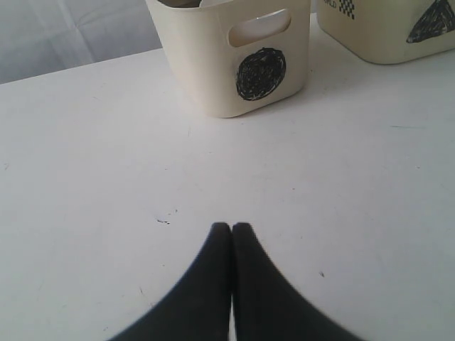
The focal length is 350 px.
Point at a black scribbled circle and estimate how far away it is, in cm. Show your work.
Location: (261, 72)
Endpoints: (237, 87), (285, 60)
Size in the image = √((285 − 237)² + (87 − 60)²) = 55 px
Real size ≈ 6.9 cm
Depth = focal length × real size ÷ size in the image = 350 × 6.9 ÷ 55 = 43.9 cm
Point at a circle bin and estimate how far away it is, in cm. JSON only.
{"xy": [234, 74], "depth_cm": 41.8}
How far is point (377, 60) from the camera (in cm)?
49.5
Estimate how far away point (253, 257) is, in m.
0.091
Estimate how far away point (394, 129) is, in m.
0.394
